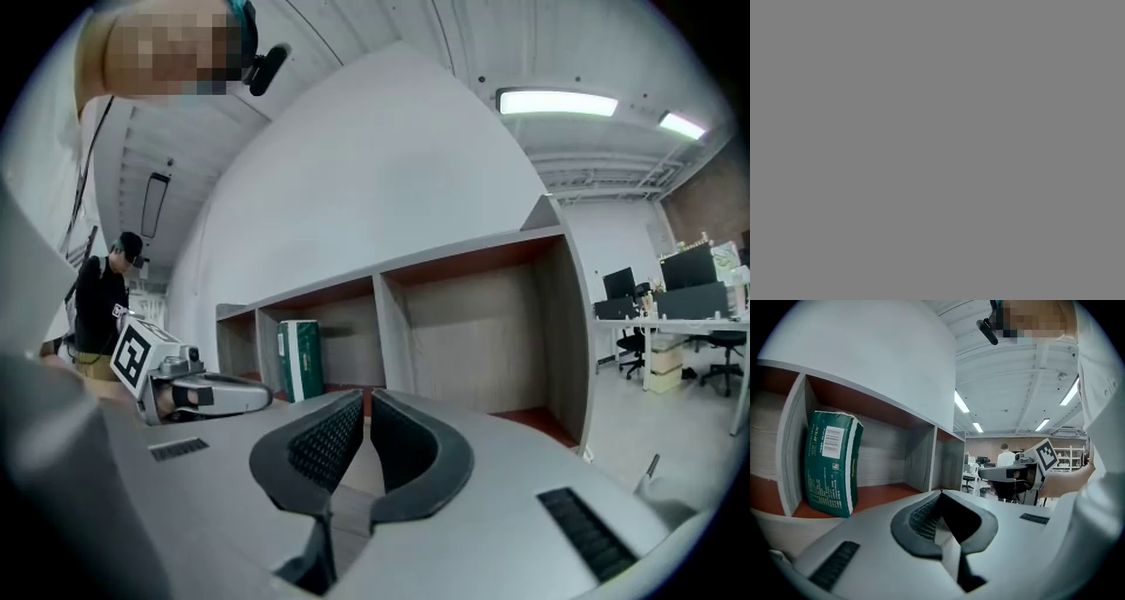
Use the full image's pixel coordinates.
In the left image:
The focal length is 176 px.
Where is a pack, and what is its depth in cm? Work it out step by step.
Position in the image: (301, 359)
Endpoints: (281, 362), (321, 357)
Size in the image = sqrt((321 - 281)^2 + (362 - 357)^2) = 40 px
Physical size: about 7.9 cm
Depth = focal length * physical size / size in the image = 176 * 7.9 / 40 = 34.8 cm
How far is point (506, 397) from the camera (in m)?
0.257
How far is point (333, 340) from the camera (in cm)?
43.2
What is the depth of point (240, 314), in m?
0.428
